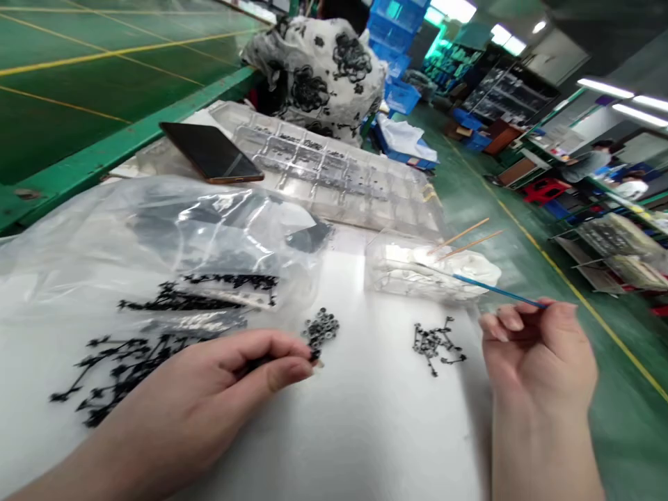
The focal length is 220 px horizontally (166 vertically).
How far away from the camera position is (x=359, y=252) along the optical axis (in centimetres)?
37.6

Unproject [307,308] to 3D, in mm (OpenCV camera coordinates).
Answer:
(-31, 94, 267)

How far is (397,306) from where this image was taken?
319mm

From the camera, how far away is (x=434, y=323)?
314mm

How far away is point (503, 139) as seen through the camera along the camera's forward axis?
12.449 feet

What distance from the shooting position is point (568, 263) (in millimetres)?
2797

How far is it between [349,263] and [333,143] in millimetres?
476

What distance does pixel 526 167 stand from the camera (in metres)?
3.25

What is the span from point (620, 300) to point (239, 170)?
538.5cm

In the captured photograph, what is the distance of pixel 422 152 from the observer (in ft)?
4.51

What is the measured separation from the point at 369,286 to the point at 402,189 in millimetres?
361

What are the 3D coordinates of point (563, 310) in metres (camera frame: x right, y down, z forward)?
(0.211, 0.072, 0.179)

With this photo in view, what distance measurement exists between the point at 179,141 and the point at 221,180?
116 millimetres

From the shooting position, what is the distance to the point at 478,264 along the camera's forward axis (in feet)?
1.14

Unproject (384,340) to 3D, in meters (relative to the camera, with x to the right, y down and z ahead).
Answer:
(0.066, 0.153, 0.272)

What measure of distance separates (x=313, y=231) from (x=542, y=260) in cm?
353.2

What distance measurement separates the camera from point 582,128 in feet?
11.21
